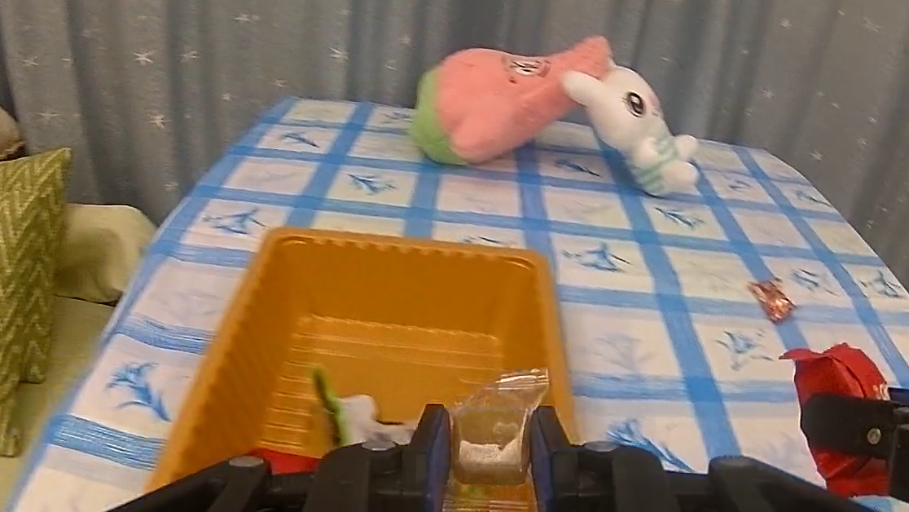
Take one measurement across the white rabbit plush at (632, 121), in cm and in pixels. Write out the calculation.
Actual span ≈ 16.7 cm
Opposite edges: (597, 79), (691, 190)
Apparent span = sqrt((691 - 597)^2 + (190 - 79)^2) = 145 px
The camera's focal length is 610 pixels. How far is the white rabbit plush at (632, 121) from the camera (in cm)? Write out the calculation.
Distance = focal length * actual span / apparent span = 610 * 16.7 / 145 = 70.3 cm
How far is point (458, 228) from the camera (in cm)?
59.5
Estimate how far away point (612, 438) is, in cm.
40.0
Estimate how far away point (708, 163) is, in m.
0.84
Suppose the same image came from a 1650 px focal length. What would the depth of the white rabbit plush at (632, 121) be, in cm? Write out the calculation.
Distance = focal length * actual span / apparent span = 1650 * 16.7 / 145 = 190.0 cm
